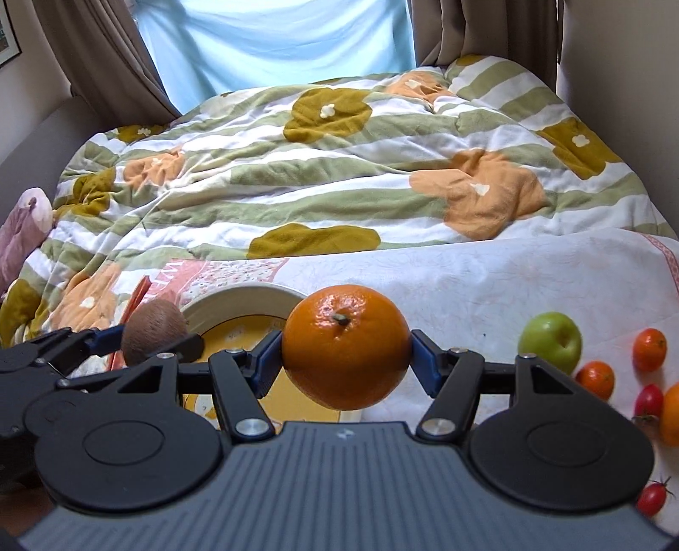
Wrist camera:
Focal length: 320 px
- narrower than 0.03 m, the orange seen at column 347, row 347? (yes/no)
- No.
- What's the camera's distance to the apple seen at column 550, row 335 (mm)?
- Approximately 180 mm.
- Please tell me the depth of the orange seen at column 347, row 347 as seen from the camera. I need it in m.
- 0.113 m, roughly.
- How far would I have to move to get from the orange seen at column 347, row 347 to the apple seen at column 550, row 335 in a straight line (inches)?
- Approximately 6.2 in.
